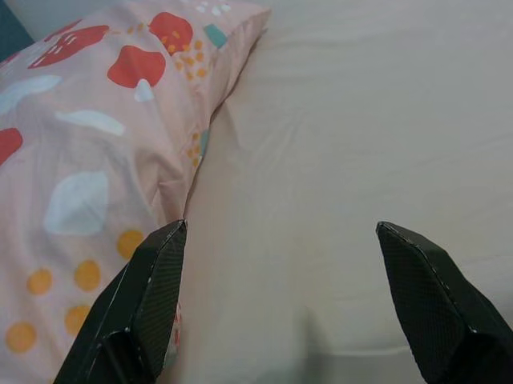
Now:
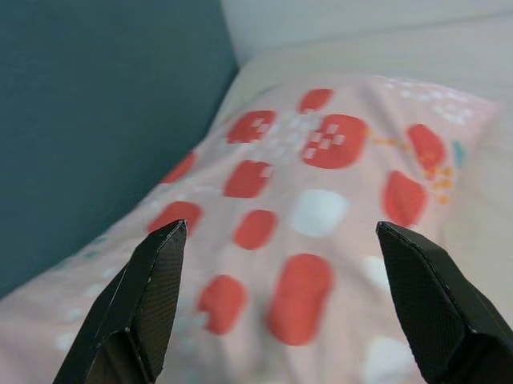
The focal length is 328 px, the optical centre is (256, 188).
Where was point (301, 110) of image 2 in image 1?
[48, 39]
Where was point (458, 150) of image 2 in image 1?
[212, 31]
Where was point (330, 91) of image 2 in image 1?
[81, 19]
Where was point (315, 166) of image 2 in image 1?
[39, 67]
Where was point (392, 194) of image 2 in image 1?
[121, 63]
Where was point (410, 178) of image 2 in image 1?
[146, 50]
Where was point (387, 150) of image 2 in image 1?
[123, 35]
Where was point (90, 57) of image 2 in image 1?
out of view
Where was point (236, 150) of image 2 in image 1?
out of view
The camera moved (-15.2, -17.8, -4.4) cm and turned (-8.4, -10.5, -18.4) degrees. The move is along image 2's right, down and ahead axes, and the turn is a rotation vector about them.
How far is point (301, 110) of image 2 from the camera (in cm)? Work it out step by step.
Match in image 1: (48, 39)
Lens distortion: small
Corrected for the turn = (48, 39) rotated by (8.4, 10.5, 18.4) degrees = (172, -59)
Shift in y = -59 - 110 = -169 px
Pixels from centre = -59 - 188 = -247 px
Depth = (focal length * move down - pixels from centre * move ahead) / shift = (328 * (-17.8) - (-247) * (-4.4)) / (-169) = (-5838.4 - 1086.8) / (-169) = -6925.2 / (-169) = 41.0 cm
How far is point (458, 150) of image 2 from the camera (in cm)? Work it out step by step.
Match in image 1: (212, 31)
Lens distortion: small
Corrected for the turn = (212, 31) rotated by (8.4, 10.5, 18.4) degrees = (335, -30)
Shift in y = -30 - 150 = -180 px
Pixels from centre = -30 - 188 = -218 px
Depth = (focal length * move down - pixels from centre * move ahead) / shift = (328 * (-17.8) - (-218) * (-4.4)) / (-180) = (-5838.4 - 959.2) / (-180) = -6797.6 / (-180) = 37.8 cm
